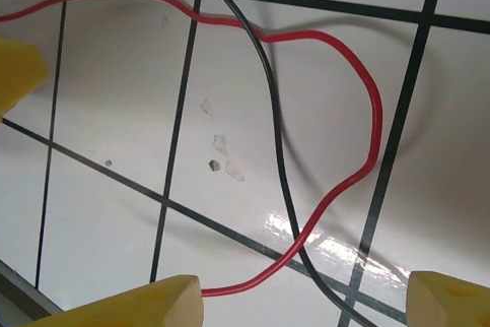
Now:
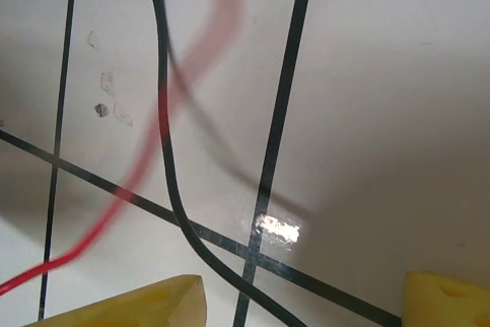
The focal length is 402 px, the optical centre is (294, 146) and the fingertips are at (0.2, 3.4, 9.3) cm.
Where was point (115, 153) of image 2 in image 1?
[226, 202]
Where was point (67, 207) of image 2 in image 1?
[176, 242]
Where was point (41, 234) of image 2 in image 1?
[148, 261]
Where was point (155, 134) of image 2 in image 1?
[266, 191]
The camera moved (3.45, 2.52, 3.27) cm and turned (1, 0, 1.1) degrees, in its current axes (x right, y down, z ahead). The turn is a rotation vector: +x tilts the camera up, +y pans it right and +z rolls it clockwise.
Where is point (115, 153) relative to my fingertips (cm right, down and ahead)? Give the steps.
Match in image 1: (226, 202)
Lens distortion: small
Corrected for the turn = (226, 202) rotated by (-1, 0, -1.1) degrees = (227, 210)
Disparity in x = 227 - 115 = 112 px
Pixels from centre = 227 - 294 = -67 px
Depth = (focal length * move right - pixels from centre * move ahead) / disparity = (402 * 3.45 - (-67) * 3.27) / 112 = (1386.9 - (-219.09)) / 112 = 1605.99 / 112 = 14.3 cm
Right of the camera = (x - centre x) * depth / focal length = (115 - 294) * 14.3 / 402 = -6.4 cm
Down from the camera = (y - centre y) * depth / focal length = (153 - 146) * 14.3 / 402 = 0.2 cm
From the fingertips = (right, down, depth) - fingertips = (-6.4, 0.2, 14.3) - (0.2, 3.4, 9.3) = (-6.6, -3.2, 5.0) cm
Is that point where the fingertips would close? no
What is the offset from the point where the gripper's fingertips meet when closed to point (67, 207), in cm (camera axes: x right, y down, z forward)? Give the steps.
Match in image 1: (176, 242)
Lens distortion: small
Corrected for the turn = (176, 242) rotated by (-1, 0, -1.1) degrees = (177, 252)
Disparity in x = 177 - 67 = 110 px
Pixels from centre = 177 - 294 = -117 px
Depth = (focal length * move right - pixels from centre * move ahead) / disparity = (402 * 3.45 - (-117) * 3.27) / 110 = (1386.9 - (-382.59)) / 110 = 1769.49 / 110 = 16.1 cm
Right of the camera = (x - centre x) * depth / focal length = (67 - 294) * 16.1 / 402 = -9.1 cm
Down from the camera = (y - centre y) * depth / focal length = (207 - 146) * 16.1 / 402 = 2.4 cm
From the fingertips = (right, down, depth) - fingertips = (-9.1, 2.4, 16.1) - (0.2, 3.4, 9.3) = (-9.3, -1.0, 6.8) cm
Is that point where the fingertips would close? no
